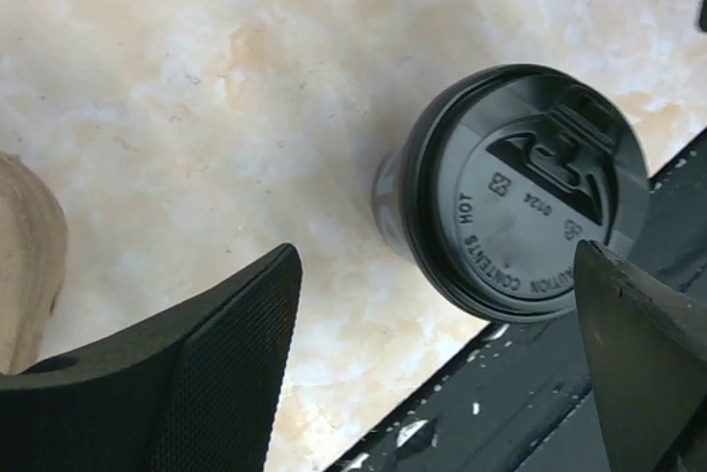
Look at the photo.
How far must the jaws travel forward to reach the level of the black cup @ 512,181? 0.040 metres
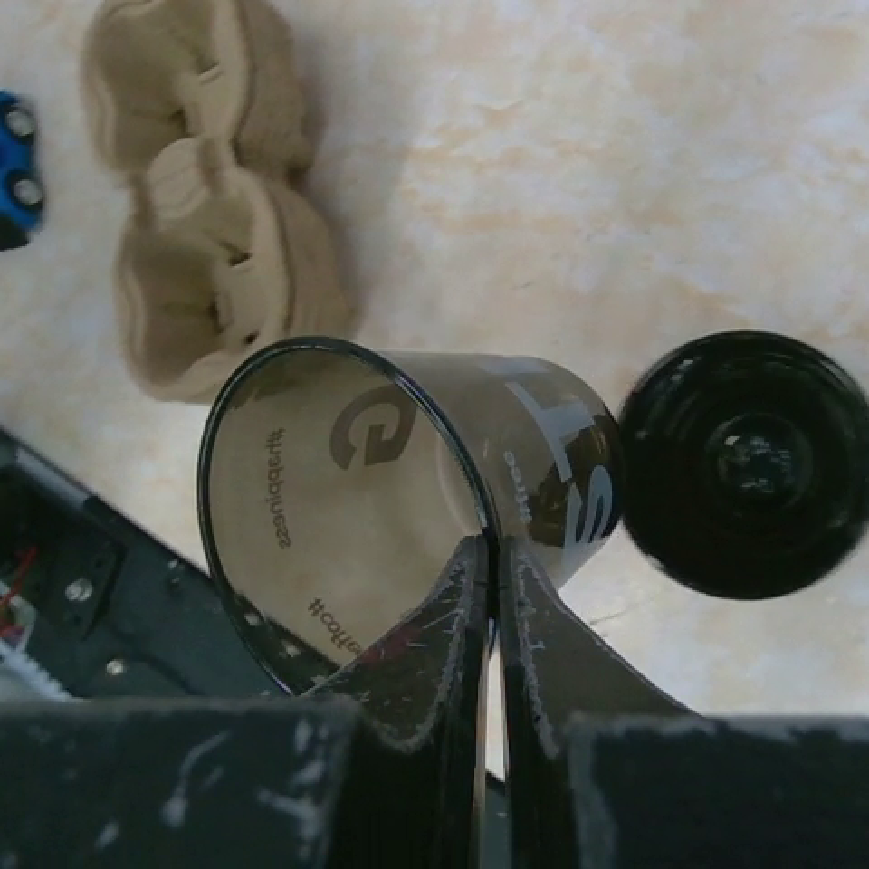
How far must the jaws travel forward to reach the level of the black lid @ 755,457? 0.113 metres
